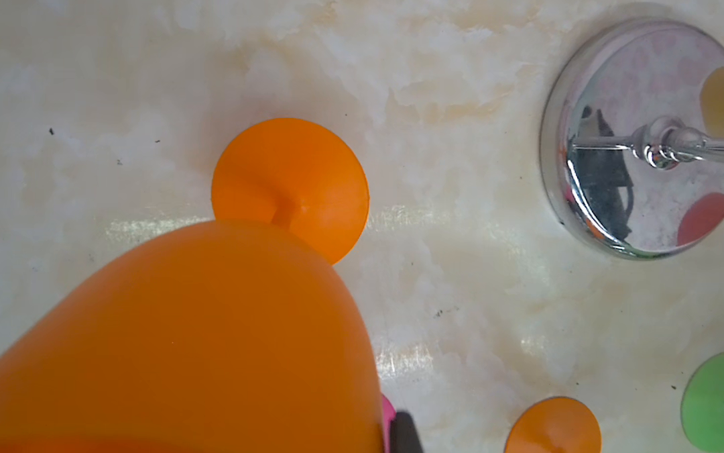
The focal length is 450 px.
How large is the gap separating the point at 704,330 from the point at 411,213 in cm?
24.3

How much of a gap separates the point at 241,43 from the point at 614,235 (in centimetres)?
25.0

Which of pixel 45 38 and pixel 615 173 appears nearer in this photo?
pixel 45 38

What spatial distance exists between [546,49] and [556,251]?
12.4cm

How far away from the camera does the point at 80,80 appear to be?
0.775ft

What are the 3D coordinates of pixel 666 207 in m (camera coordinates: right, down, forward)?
(0.197, -0.012, 0.282)

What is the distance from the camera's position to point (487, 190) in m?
0.283

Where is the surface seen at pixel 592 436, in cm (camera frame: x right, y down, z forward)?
(16.6, 13.9, 33.1)

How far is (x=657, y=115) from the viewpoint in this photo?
268 millimetres

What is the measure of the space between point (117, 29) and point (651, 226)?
332mm

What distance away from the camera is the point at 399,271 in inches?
11.21

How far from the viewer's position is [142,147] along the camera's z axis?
0.248 m

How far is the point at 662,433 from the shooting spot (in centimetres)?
34.3

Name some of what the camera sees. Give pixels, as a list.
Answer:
- wine glass (184,372)

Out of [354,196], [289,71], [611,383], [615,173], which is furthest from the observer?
[611,383]

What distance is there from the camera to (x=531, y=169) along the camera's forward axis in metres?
0.285

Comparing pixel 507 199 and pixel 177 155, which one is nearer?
pixel 177 155

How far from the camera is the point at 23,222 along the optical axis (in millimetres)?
247
